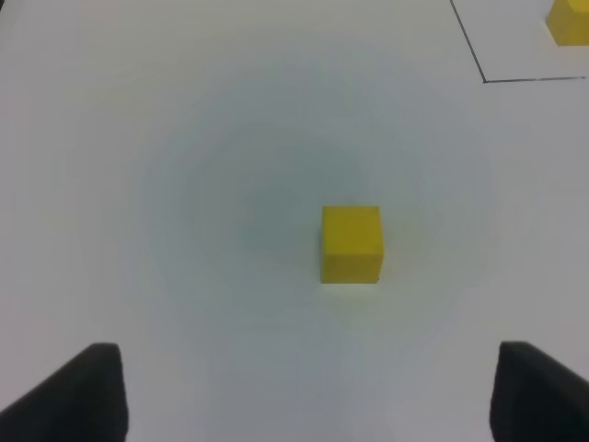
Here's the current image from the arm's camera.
foreground pick, pixel (27, 294) vs pixel (221, 146): pixel (27, 294)
Euclidean pixel (248, 250)–pixel (235, 259): 12 mm
depth reading for pixel (248, 250): 407 mm
pixel (259, 223) camera depth: 421 mm
pixel (448, 180) camera distance: 447 mm
measured distance pixel (221, 146) to pixel (448, 180): 186 mm
depth reading for pixel (172, 180): 444 mm
